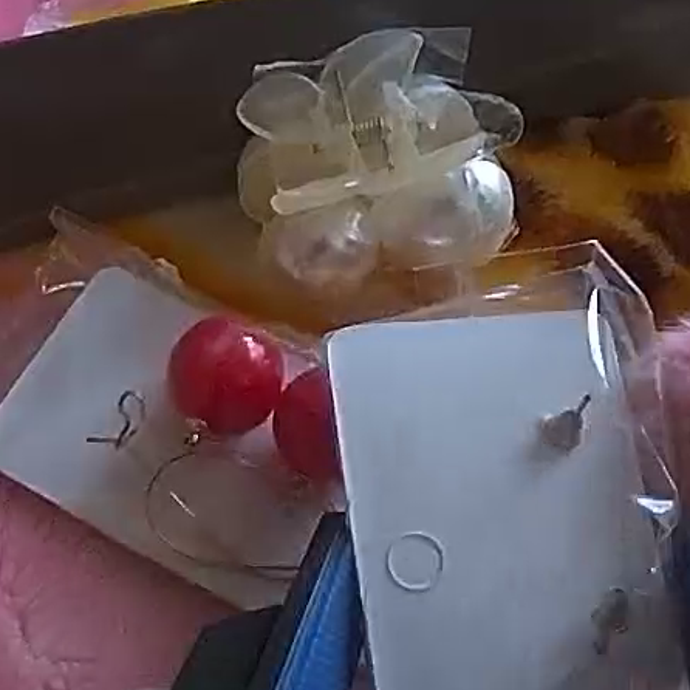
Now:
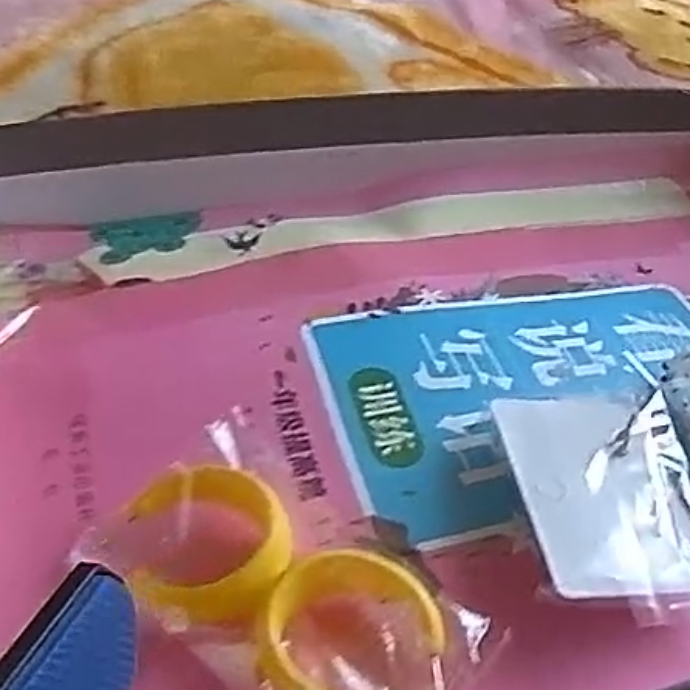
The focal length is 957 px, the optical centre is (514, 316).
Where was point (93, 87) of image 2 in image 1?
out of view
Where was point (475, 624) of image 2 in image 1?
hidden
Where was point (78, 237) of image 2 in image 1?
out of view
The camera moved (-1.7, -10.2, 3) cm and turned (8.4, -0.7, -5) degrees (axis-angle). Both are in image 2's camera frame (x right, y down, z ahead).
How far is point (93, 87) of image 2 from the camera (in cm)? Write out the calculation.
Same point in image 1: out of view, so can't triangulate
Estimated depth ≈ 37.6 cm
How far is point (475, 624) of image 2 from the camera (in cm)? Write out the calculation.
Same point in image 1: hidden, so can't triangulate
Estimated depth ≈ 18.6 cm
